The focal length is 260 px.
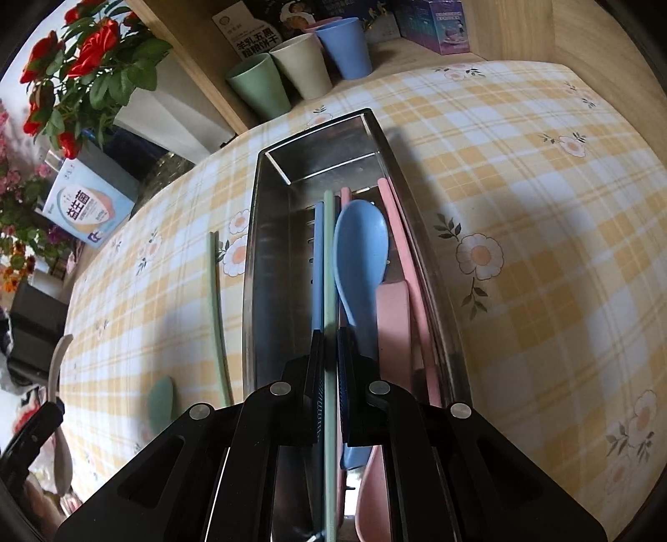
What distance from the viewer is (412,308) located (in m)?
0.125

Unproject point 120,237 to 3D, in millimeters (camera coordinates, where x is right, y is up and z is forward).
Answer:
(-396, 76, 367)

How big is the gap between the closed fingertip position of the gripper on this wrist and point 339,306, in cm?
2.3

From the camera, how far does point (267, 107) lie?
0.311 meters

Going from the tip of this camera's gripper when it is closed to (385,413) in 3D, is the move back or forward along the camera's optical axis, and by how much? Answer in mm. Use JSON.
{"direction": "back", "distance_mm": 57}

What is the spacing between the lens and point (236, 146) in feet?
0.974

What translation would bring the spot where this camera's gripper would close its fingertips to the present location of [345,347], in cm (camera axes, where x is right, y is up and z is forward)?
(0.6, 0.8, -2.7)

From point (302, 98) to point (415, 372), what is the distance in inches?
16.26

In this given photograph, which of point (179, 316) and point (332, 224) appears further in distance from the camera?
point (179, 316)

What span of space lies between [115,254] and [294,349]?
0.429 metres

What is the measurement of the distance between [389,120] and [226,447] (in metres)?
0.266

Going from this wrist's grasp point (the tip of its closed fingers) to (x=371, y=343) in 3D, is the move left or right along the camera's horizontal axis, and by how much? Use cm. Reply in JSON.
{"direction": "right", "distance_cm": 1.9}

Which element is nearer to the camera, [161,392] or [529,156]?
[529,156]

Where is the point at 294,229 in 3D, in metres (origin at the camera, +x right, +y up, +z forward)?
(-0.026, 0.037, 0.191)

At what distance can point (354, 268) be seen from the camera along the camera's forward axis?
13.9 centimetres

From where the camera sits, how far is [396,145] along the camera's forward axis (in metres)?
0.192

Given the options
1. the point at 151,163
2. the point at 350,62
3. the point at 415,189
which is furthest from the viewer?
the point at 151,163

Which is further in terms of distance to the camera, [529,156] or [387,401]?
[529,156]

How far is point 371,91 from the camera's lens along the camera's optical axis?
0.247 meters

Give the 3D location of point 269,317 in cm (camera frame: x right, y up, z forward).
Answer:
(-3.2, -2.1, 13.7)

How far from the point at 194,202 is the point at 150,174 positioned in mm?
407

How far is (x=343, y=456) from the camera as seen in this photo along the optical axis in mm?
107

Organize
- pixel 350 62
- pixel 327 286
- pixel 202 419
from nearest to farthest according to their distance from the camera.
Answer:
pixel 202 419
pixel 327 286
pixel 350 62

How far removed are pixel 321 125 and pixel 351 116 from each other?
0.024 metres

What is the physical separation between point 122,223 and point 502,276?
69.1 cm

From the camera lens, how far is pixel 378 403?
0.245 feet

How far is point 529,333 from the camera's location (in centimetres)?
10.4
